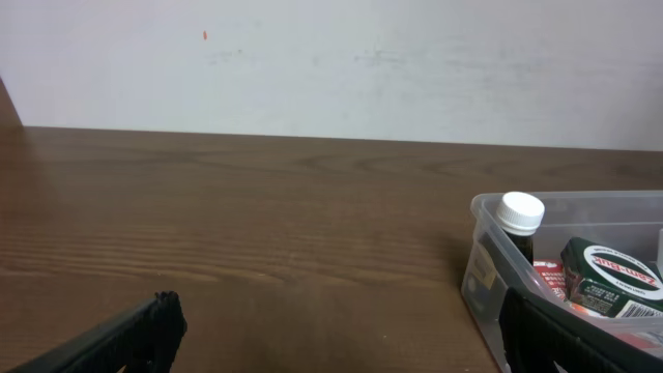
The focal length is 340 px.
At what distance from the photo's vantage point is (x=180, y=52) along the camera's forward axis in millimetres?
537

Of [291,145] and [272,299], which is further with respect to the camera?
[291,145]

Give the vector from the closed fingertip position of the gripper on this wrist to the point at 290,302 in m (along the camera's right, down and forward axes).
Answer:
(-0.039, 0.069, 0.207)

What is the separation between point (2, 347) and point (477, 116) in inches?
26.06

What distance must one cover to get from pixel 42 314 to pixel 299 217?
251 mm

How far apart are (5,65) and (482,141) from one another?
0.823 meters

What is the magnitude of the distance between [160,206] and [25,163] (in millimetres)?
257

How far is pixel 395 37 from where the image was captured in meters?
0.531

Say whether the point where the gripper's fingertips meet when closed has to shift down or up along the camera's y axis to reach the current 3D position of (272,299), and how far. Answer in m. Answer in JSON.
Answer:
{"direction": "down", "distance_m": 0.068}

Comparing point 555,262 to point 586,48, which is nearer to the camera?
point 555,262

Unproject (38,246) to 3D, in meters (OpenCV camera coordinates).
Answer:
(-0.307, 0.061, 0.345)

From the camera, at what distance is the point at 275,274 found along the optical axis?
1.079 feet

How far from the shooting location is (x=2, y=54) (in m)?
0.533

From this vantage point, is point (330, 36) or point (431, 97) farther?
point (431, 97)

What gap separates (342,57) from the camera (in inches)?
21.46

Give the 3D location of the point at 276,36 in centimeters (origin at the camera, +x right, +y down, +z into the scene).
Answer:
(-9.3, -23.7, 52.7)

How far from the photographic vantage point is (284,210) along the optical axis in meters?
0.420

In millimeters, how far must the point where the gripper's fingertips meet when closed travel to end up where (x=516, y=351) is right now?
51

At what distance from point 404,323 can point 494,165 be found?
374 mm

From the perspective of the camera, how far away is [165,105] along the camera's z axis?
0.583 metres

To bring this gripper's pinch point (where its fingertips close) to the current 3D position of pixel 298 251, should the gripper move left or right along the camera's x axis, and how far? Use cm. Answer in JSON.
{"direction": "left", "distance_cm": 3.8}

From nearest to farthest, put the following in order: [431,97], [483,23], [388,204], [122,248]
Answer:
[122,248] < [388,204] < [483,23] < [431,97]

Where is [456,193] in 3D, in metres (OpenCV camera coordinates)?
(0.171, 0.009, 0.474)

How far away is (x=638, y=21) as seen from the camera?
52.5cm

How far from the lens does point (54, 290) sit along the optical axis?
0.976 ft

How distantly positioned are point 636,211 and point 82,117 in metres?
0.796

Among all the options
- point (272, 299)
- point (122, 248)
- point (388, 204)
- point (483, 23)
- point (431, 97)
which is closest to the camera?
point (272, 299)
